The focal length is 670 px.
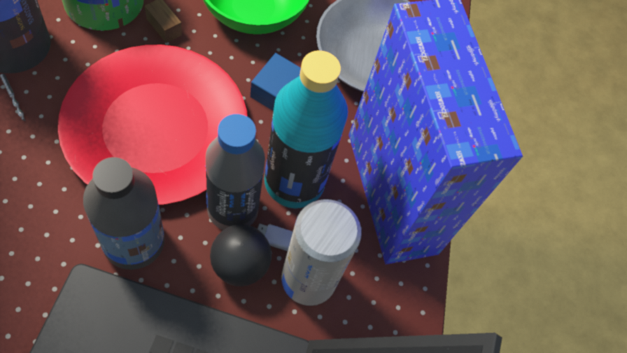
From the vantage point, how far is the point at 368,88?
637 mm

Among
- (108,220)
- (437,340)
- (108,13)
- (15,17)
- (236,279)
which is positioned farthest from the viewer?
(108,13)

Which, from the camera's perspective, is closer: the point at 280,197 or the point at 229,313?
the point at 229,313

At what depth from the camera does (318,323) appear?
634 millimetres

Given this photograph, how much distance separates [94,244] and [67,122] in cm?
12.9

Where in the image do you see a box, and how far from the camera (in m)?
(429, 130), 0.508 m

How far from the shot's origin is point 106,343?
0.590 meters

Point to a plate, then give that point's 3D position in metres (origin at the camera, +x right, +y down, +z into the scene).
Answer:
(148, 115), at (-0.172, -0.063, 0.704)

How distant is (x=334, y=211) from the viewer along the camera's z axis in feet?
1.769

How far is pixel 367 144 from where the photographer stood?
0.668m

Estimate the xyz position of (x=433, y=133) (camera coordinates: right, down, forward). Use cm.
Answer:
(8.9, -3.2, 50.1)

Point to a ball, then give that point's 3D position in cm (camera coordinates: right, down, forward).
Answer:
[241,255], at (-6.4, 7.0, 59.6)

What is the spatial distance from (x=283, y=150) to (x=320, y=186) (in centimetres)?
8.5

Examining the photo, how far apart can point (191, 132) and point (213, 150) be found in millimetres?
151

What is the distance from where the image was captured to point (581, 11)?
1934mm

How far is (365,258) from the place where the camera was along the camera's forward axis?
26.33 inches

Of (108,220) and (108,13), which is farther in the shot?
(108,13)

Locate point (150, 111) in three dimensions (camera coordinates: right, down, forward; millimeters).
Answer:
(-171, -69, 706)

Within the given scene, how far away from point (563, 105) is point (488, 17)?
0.326 metres

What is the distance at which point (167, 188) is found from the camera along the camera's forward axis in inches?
26.01
